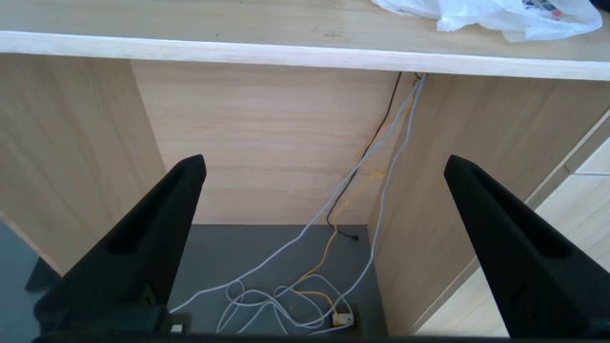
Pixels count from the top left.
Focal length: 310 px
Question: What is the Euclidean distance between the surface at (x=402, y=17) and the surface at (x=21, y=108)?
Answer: I'd say 0.548 m.

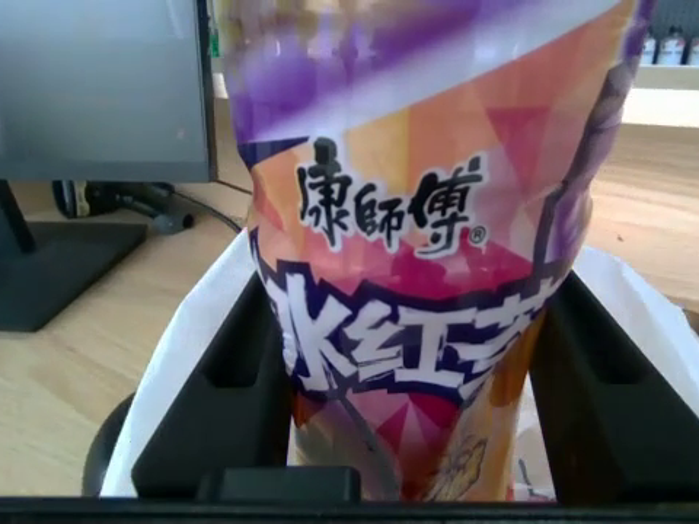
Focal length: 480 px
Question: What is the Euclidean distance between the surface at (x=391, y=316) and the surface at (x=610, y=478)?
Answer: I'd say 0.039 m.

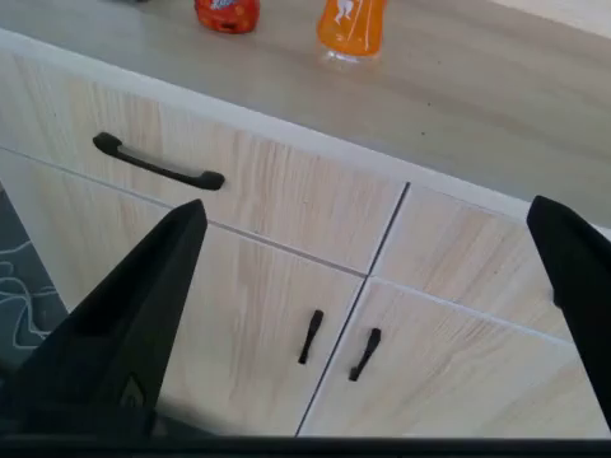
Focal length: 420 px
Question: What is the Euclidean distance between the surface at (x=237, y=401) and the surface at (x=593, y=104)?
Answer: I'd say 0.872 m.

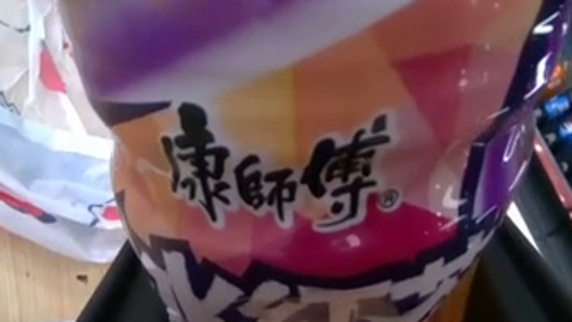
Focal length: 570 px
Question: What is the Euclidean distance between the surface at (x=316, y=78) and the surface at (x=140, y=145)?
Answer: I'd say 0.021 m.

